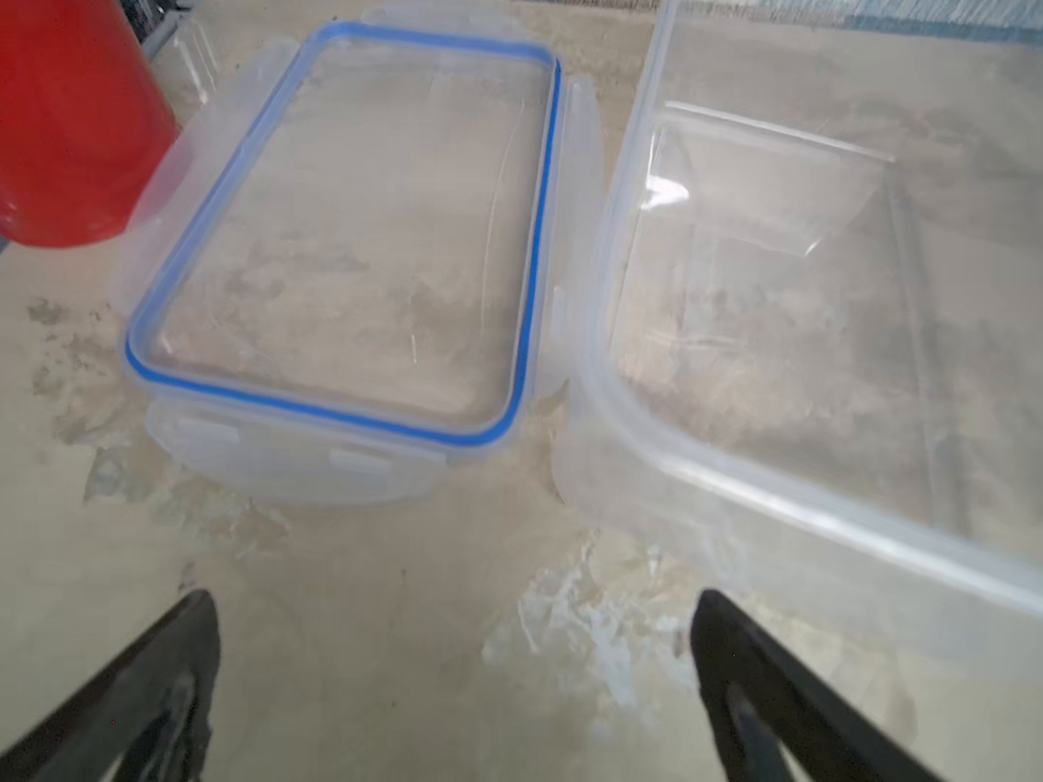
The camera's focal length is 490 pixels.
**Question:** Before the grasp: does the blue-rimmed lid fit within a 0.09 m grip aperture?
a. No b. Yes
**Answer:** a

**Question:** Checking: how far is the blue-rimmed lid from my camera right now?
a. 0.200 m b. 0.123 m
**Answer:** a

